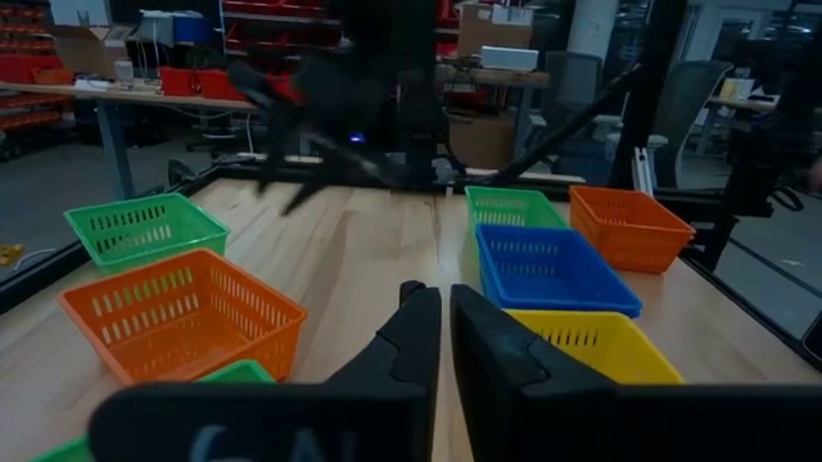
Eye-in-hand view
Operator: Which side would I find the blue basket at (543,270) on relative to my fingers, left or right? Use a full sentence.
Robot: From the hand's current position, the blue basket at (543,270) is to the right.
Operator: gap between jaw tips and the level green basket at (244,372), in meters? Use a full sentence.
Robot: The gap from the gripper tips to the level green basket at (244,372) is around 0.193 meters.
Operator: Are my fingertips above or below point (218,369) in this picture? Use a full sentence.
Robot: In the picture, the fingertips are above point (218,369).
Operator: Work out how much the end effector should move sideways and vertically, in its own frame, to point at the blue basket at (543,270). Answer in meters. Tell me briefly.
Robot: Shift 0.138 meters right and 0.145 meters down.
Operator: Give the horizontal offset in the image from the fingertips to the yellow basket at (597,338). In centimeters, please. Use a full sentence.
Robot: The lateral offset of the yellow basket at (597,338) from the gripper fingertips is 13.0 centimeters right.
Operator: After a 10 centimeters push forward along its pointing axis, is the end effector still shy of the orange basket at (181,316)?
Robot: yes
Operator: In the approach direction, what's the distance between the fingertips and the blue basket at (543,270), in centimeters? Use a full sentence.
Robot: For the fingertips to be even with the blue basket at (543,270), the arm must advance 34.2 centimeters.
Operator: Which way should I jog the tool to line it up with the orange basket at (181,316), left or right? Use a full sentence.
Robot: To bring the tool in line with the orange basket at (181,316), nudge it left.
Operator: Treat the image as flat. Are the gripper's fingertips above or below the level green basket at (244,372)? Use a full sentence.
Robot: In the image, the gripper's fingertips are above the level green basket at (244,372).
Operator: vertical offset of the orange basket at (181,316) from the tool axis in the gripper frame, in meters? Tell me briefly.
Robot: It's 0.139 meters down in the gripper's frame.
